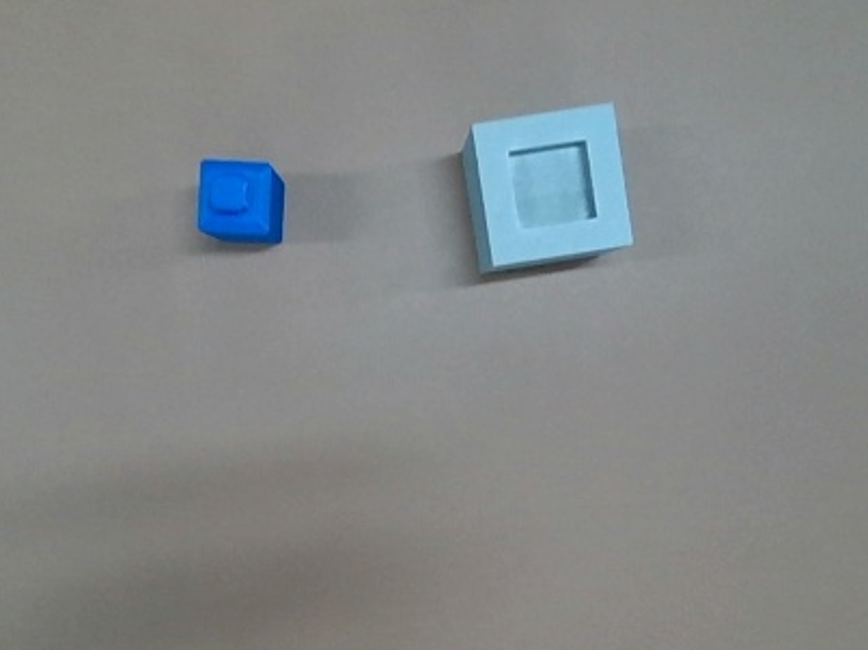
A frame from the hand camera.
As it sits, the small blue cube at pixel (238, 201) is 3.4 inches tall.
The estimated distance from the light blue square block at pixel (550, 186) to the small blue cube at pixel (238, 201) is 7.7 inches.
